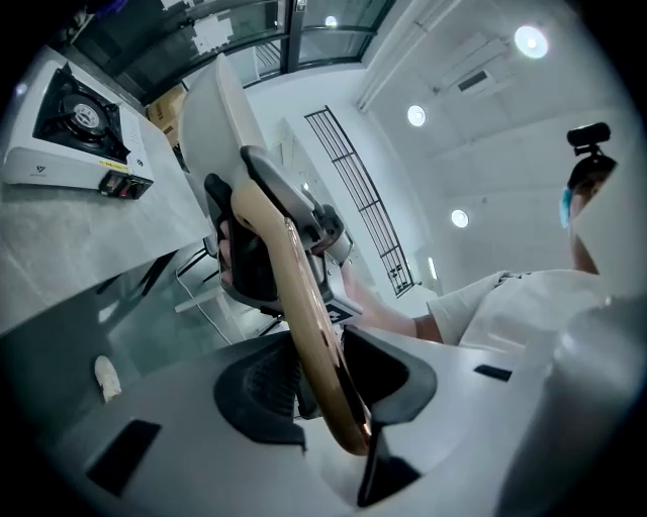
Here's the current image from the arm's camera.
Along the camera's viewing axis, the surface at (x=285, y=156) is 463 centimetres out.
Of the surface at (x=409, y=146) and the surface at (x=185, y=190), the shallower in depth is the surface at (x=185, y=190).
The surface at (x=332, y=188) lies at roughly 363 centimetres from the camera.
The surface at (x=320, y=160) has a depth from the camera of 344 centimetres.
